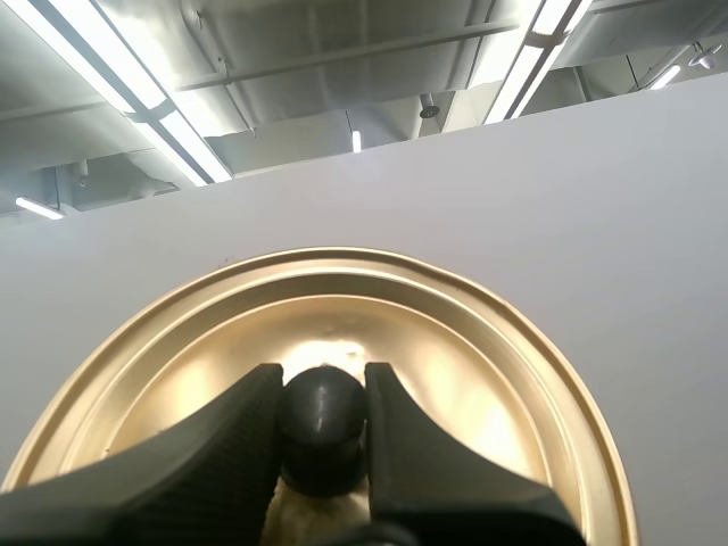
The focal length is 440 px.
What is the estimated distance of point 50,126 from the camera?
225.0 centimetres

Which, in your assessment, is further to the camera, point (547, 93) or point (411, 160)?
point (547, 93)

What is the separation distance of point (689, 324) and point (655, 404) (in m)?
0.076

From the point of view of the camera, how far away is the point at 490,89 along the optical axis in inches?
110.04

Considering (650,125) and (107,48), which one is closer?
(650,125)

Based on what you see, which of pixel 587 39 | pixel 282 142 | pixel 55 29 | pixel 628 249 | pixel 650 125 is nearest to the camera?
pixel 628 249

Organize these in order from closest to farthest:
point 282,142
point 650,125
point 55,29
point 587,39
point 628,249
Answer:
point 628,249 < point 650,125 < point 55,29 < point 587,39 < point 282,142

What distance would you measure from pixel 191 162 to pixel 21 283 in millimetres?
2453

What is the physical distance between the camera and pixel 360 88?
2537 millimetres

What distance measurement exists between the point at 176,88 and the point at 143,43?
1.082 ft

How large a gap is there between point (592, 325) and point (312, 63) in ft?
7.540

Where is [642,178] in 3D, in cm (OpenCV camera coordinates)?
(25.0, -8.7, 40.6)

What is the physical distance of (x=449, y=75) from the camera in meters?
2.550

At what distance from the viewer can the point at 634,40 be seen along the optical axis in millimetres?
2637

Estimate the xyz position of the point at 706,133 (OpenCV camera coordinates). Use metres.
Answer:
(0.332, -0.137, 0.433)

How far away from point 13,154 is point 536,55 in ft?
9.219

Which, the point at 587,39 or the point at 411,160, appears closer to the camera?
the point at 411,160

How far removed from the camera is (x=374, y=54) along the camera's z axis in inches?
89.73

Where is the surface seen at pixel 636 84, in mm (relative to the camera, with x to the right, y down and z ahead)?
(1940, -1374, 3212)

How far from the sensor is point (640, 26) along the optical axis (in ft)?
8.258

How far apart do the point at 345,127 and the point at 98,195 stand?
1781 mm

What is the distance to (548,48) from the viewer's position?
2.043 m

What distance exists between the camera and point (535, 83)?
7.686ft
